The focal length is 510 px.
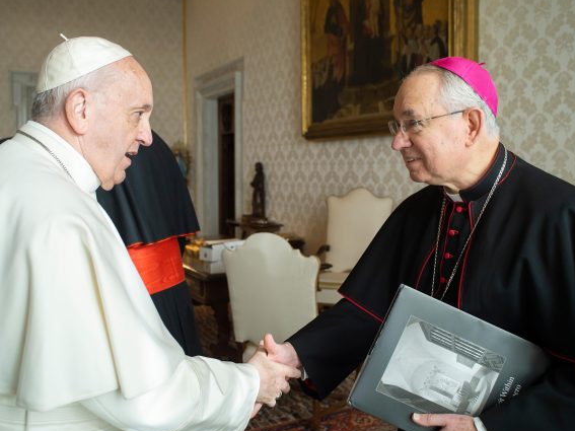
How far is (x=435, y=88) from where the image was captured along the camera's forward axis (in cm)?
159

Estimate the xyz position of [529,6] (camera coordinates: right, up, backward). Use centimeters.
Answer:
(174, 150, -367)

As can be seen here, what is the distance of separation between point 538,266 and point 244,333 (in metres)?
2.36

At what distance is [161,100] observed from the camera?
9.44m

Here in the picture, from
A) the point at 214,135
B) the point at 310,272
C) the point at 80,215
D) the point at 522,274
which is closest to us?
the point at 80,215

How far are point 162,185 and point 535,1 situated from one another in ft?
9.65

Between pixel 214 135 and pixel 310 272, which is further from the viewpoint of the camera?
pixel 214 135

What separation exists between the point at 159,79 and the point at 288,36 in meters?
3.83

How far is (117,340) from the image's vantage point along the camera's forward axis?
45.2 inches

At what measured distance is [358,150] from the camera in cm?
527

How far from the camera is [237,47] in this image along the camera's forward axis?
7611 mm

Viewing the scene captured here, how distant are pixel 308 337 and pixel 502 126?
9.19 feet

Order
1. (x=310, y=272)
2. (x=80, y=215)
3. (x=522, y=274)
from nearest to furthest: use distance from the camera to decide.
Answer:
(x=80, y=215) → (x=522, y=274) → (x=310, y=272)

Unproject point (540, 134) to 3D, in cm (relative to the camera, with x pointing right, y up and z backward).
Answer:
(180, 58, -364)

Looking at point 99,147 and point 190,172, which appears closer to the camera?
point 99,147

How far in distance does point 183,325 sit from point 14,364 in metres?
1.47

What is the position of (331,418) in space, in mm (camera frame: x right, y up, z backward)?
(305, -1421, -3565)

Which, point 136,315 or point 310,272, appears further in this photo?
point 310,272

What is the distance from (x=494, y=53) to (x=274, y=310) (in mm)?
2555

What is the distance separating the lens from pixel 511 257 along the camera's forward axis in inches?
57.4

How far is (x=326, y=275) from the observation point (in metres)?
4.84

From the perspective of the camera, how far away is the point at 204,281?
415 cm

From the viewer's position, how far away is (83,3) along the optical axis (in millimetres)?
8774
